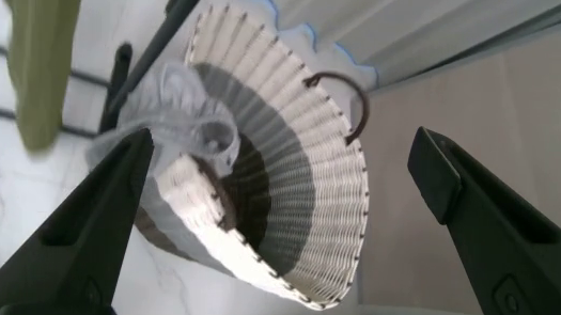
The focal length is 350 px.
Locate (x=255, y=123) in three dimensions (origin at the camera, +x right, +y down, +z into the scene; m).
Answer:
(-0.059, -0.081, 0.809)

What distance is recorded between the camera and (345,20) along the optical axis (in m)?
1.294

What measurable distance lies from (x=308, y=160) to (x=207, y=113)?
35.5cm

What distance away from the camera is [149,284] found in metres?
0.812

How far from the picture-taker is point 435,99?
47.24 inches

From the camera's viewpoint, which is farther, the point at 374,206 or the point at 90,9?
the point at 374,206

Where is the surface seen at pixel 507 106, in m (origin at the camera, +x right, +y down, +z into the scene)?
(0.652, -0.149, 1.036)

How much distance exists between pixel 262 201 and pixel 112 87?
47.3 centimetres

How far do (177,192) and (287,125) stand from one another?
0.321 metres

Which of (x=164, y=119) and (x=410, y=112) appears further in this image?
(x=410, y=112)

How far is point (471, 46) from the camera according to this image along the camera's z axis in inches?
50.82

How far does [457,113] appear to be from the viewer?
113.4cm

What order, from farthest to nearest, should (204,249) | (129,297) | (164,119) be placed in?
(129,297) > (204,249) > (164,119)

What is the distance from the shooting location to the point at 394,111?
1.300 metres

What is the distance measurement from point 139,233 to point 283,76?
0.512 metres

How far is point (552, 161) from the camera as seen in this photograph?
3.032ft

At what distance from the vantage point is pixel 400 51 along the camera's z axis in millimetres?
1429

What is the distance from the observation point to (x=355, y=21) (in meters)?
1.284

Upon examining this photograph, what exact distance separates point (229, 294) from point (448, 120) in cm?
86.4

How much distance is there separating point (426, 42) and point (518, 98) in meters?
0.452

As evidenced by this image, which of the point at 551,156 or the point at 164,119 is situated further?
the point at 551,156

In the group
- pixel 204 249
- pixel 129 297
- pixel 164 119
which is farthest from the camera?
pixel 129 297

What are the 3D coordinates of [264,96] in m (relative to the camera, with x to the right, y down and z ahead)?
(-0.036, -0.131, 0.739)
